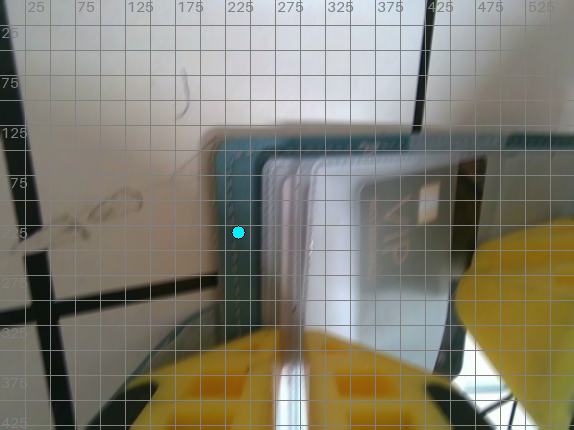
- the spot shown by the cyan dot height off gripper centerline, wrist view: up by 3.2 centimeters
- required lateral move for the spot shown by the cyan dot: left
